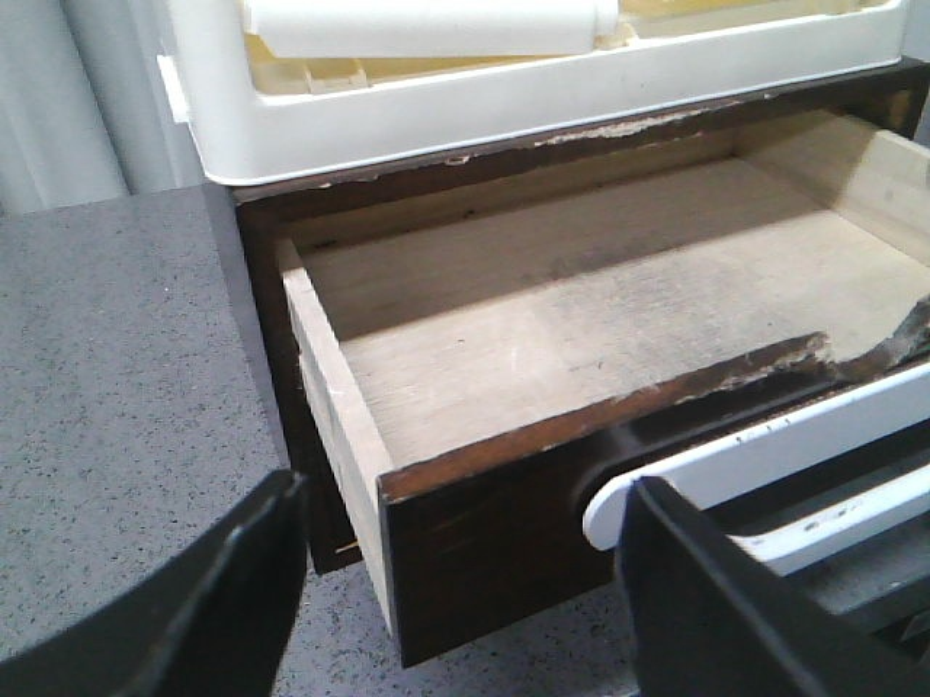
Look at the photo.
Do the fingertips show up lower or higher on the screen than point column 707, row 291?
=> lower
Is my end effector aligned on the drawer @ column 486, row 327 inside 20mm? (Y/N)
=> N
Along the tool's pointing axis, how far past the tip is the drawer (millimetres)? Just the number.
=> 201
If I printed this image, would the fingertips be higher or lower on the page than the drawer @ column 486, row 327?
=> lower
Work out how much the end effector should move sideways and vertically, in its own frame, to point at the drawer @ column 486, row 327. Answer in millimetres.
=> 12 to the right, 44 down
